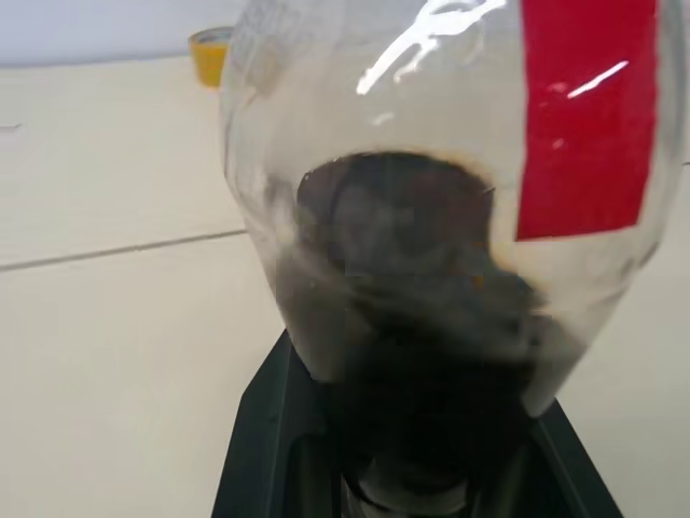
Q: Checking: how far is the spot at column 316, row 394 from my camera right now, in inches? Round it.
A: approximately 3 in
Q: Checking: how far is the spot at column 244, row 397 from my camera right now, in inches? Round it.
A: approximately 3 in
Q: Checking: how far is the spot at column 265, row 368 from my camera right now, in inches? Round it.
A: approximately 3 in
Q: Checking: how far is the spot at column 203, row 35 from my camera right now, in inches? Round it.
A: approximately 17 in
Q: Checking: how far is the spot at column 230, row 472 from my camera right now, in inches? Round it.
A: approximately 2 in
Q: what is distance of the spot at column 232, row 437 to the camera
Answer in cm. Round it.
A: approximately 6 cm
